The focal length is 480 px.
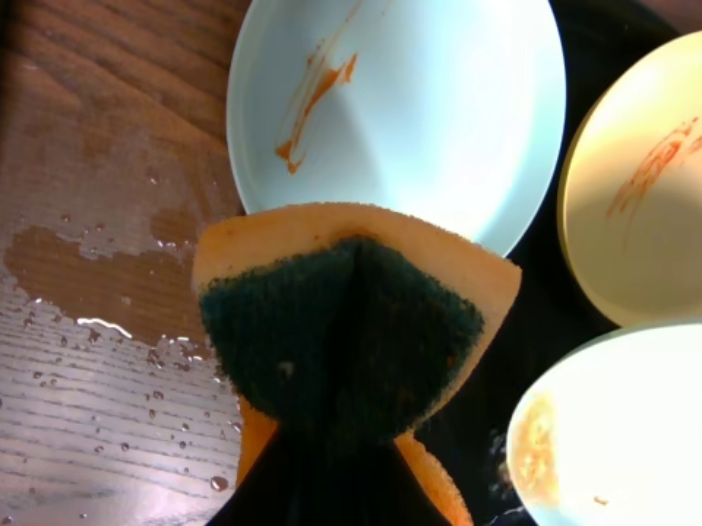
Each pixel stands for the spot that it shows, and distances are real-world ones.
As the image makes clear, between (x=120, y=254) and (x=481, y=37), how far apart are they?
210 millimetres

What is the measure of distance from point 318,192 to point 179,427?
0.465ft

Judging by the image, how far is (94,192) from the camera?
216 millimetres

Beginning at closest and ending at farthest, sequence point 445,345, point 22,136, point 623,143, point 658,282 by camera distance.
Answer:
point 445,345 < point 22,136 < point 623,143 < point 658,282

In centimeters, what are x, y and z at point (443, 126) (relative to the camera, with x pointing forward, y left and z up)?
(25.0, -4.8, 7.1)

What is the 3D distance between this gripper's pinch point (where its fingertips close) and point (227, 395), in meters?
0.17

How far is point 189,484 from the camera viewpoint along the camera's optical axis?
249 millimetres

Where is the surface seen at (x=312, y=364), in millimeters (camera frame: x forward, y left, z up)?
(70, 6, -15)

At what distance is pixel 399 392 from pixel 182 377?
19.9 centimetres

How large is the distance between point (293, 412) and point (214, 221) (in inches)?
7.19

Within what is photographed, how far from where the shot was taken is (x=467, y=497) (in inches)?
12.13

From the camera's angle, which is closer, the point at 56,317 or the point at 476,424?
the point at 56,317

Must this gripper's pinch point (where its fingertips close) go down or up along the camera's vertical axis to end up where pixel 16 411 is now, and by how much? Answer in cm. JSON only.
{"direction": "down", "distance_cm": 3.7}

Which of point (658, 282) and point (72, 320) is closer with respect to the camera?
point (72, 320)

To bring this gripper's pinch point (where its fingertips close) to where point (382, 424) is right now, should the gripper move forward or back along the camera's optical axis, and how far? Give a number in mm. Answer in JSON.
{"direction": "back", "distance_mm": 25}

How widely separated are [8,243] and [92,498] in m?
0.13

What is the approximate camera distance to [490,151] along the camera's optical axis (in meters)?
0.26

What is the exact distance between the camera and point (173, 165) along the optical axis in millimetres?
227

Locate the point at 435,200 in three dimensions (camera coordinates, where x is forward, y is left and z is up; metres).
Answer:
(0.257, -0.045, 0.033)

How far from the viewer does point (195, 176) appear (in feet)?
0.76

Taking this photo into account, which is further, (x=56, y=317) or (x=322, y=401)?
(x=56, y=317)

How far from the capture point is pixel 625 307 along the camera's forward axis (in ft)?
1.02

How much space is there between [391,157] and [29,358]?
7.86 inches

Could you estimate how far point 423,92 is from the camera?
24.0 centimetres

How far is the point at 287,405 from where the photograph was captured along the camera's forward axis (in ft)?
0.23

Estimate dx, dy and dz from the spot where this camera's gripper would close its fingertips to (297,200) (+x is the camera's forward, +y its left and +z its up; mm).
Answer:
(128, 20, 63)

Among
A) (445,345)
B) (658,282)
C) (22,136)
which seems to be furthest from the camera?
(658,282)
